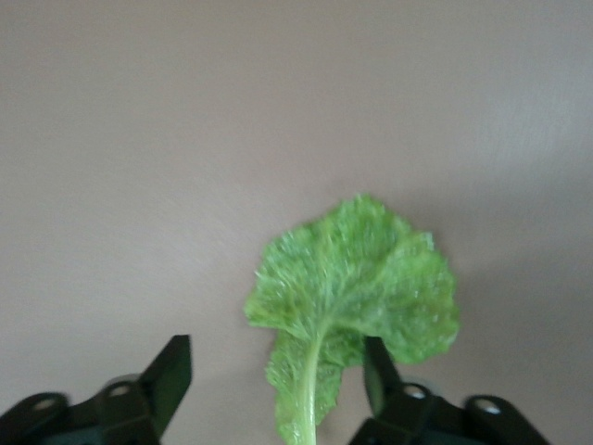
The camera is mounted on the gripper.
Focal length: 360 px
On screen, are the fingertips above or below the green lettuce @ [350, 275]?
below
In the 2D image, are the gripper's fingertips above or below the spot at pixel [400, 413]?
above
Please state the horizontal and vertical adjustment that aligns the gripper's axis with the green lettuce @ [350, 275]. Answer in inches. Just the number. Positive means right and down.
[1.7, -1.0]
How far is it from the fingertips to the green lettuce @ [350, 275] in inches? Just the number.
3.4
